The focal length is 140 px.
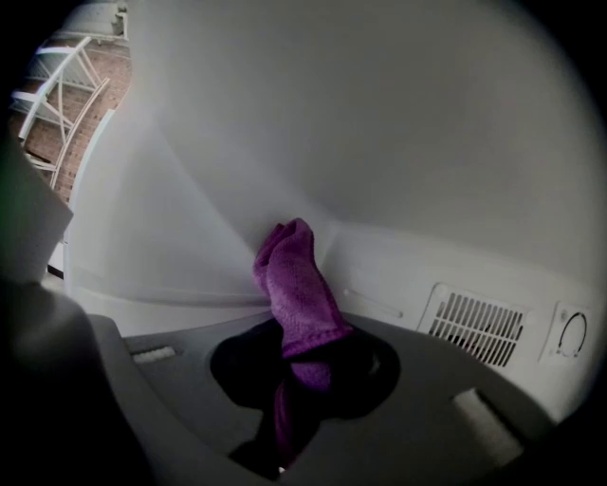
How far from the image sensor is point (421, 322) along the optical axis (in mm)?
90

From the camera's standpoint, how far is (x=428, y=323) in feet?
0.284

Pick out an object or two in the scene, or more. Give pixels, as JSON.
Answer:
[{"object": "fridge", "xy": [398, 142]}]
